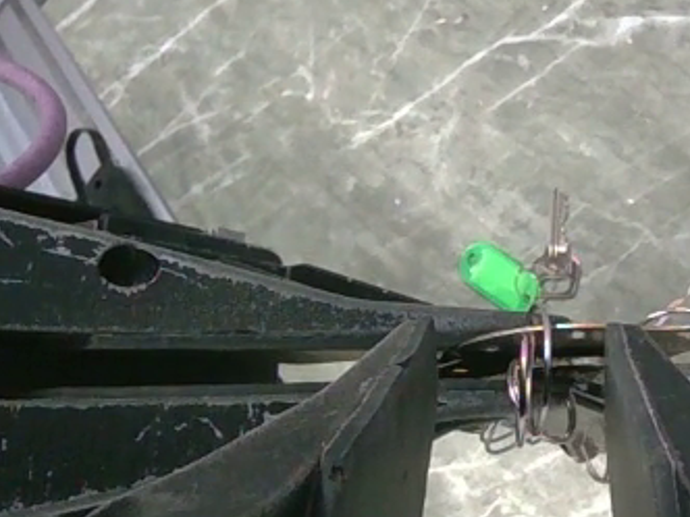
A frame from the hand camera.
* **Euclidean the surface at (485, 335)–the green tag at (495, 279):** 26.6 cm
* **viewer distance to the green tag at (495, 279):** 42.9 cm
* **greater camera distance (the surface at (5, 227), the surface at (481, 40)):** the surface at (481, 40)
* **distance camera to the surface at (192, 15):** 60.9 cm
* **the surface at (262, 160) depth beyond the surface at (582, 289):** 14.3 cm
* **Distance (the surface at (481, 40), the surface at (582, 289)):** 14.5 cm
